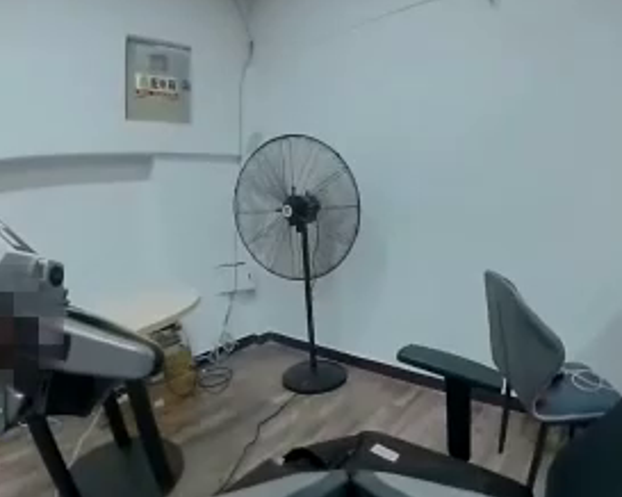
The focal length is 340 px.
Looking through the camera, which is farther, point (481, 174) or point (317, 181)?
point (317, 181)

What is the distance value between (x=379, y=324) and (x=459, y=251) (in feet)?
2.26

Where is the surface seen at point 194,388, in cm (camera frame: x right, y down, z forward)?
(-76.5, 87.4, 205.8)

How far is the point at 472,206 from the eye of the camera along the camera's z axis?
157.6cm

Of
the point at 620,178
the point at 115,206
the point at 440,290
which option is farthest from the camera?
the point at 115,206

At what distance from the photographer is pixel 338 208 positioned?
5.930 feet

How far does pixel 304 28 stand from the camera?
85.72 inches

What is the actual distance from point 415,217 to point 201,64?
72.97 inches

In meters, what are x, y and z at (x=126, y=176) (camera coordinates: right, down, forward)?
(-1.168, -0.474, 2.110)

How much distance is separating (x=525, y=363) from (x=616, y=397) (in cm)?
42.0

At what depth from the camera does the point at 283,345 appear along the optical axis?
2.69 meters

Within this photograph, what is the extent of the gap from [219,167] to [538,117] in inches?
81.11

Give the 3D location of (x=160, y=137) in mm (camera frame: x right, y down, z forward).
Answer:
(-984, -735, 2204)

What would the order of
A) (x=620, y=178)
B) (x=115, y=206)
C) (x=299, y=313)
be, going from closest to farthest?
(x=620, y=178) < (x=115, y=206) < (x=299, y=313)

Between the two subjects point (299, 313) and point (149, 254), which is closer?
point (149, 254)

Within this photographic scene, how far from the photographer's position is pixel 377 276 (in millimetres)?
2018

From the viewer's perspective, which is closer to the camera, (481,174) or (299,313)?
(481,174)

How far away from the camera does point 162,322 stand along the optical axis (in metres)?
0.98

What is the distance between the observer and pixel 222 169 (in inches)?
100.72

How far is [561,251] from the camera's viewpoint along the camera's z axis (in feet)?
4.27

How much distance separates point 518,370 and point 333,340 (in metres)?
1.54

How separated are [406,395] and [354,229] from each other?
3.230 feet

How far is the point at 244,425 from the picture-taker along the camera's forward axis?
5.451 feet
